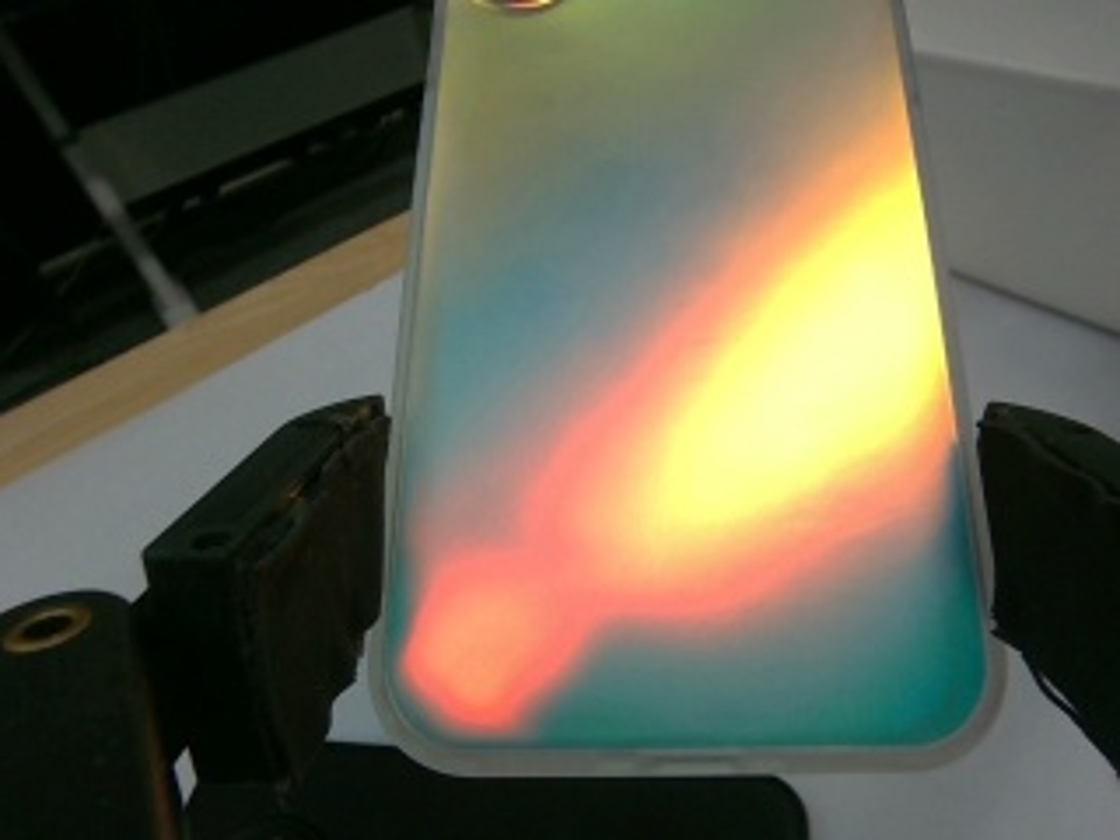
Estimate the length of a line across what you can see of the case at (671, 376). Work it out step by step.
Physical span ~ 7.8 cm
Opposite edges: (400, 376), (957, 376)
Apparent span = 957 - 400 = 557 px
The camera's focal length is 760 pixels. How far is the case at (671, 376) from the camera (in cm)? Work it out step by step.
Depth = focal length * physical span / apparent span = 760 * 7.8 / 557 = 10.6 cm
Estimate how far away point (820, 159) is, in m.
0.119
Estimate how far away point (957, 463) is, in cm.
9.9
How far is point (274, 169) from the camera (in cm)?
199.6
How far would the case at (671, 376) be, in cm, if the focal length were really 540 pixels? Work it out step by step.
Depth = focal length * physical span / apparent span = 540 * 7.8 / 557 = 7.6 cm
